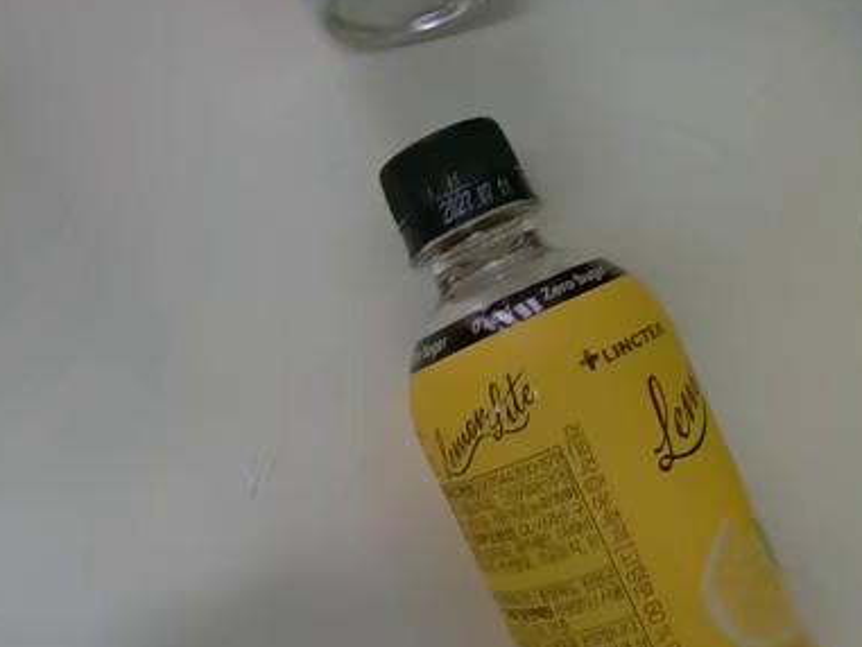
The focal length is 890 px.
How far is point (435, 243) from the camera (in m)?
0.190
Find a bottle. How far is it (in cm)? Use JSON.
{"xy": [571, 437], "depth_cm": 17.3}
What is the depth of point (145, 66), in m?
0.212
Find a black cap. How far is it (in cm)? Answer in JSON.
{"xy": [453, 177], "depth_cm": 18.7}
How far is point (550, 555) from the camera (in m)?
0.178
